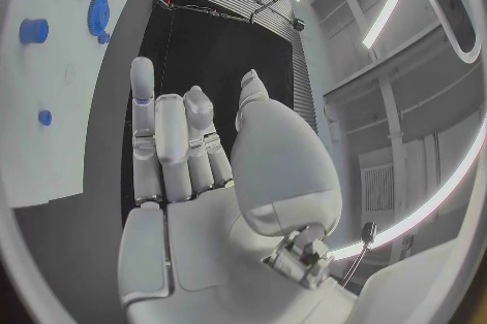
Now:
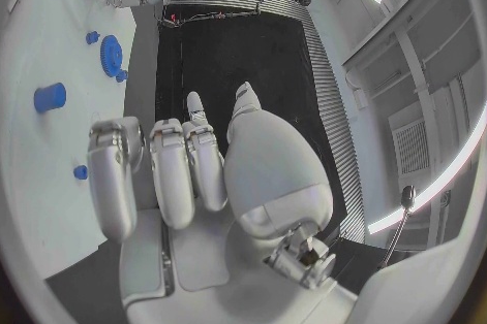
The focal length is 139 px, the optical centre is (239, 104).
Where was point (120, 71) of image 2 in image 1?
[103, 33]
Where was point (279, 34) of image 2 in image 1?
[268, 49]
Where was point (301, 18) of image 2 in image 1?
[292, 40]
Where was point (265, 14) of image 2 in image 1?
[257, 26]
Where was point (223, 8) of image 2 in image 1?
[219, 7]
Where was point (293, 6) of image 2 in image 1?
[286, 27]
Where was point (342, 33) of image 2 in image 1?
[328, 66]
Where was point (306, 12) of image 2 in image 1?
[298, 37]
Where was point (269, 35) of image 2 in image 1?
[257, 47]
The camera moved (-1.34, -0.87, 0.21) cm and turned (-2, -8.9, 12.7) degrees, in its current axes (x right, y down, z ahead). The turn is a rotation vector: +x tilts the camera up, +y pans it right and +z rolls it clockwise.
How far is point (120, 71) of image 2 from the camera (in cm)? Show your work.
In image 1: (103, 33)
Lens distortion: too large to triangulate
Estimated depth ~ 20.7 cm
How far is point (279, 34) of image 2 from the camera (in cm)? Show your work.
In image 1: (268, 49)
Lens distortion: too large to triangulate
Estimated depth ~ 122.1 cm
